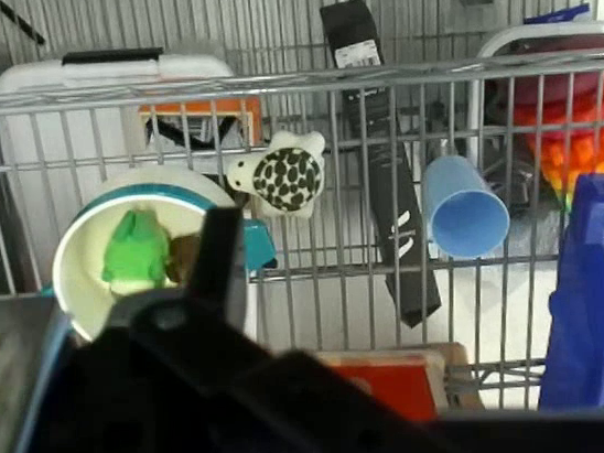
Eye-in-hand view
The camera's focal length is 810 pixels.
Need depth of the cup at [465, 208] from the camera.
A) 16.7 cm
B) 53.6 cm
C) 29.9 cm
B) 53.6 cm
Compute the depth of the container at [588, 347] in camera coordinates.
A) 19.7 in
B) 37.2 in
A) 19.7 in
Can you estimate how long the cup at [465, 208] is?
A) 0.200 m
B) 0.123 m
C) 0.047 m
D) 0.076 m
D) 0.076 m
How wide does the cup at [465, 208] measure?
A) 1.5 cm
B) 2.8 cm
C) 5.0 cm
C) 5.0 cm
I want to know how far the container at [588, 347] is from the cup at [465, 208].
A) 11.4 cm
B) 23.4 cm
A) 11.4 cm
